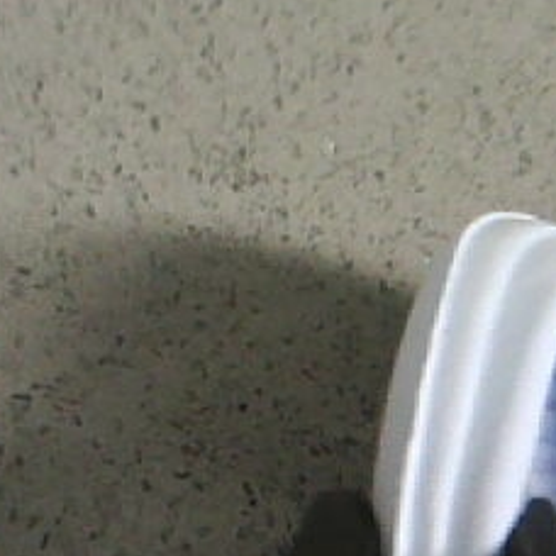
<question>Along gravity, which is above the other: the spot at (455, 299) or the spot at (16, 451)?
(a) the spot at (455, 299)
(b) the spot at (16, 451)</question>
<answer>(a) the spot at (455, 299)</answer>
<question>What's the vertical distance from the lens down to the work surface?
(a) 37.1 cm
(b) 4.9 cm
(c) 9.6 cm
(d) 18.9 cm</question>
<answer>(d) 18.9 cm</answer>
